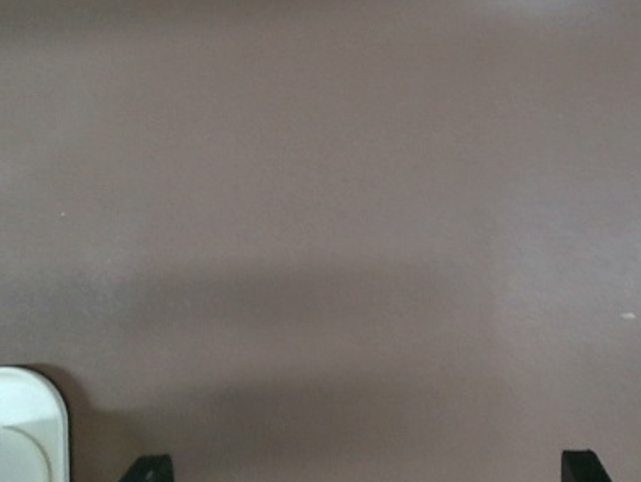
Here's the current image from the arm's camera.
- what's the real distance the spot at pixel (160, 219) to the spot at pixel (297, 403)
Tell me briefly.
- Close to 5.0 in.
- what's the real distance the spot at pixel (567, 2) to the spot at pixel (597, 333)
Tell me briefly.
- Close to 7.3 in.
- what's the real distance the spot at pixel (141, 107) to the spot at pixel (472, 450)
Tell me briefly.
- Close to 10.5 in.
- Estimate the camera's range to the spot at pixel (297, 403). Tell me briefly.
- Somewhere near 14.4 in.
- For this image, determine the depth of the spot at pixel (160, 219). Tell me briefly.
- Around 15.1 in.
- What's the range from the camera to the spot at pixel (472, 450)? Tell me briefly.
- Its depth is about 13.7 in.
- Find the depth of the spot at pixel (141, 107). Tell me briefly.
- Close to 15.3 in.
